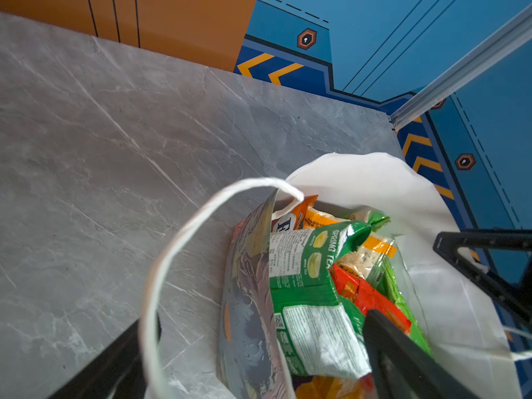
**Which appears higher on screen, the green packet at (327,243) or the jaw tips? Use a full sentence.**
The green packet at (327,243) is higher in the photo.

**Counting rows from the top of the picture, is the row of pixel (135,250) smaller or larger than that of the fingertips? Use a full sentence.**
The row number is smaller for pixel (135,250).

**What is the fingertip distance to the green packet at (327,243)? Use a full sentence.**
The distance from the fingertips to the green packet at (327,243) is 7.6 cm.

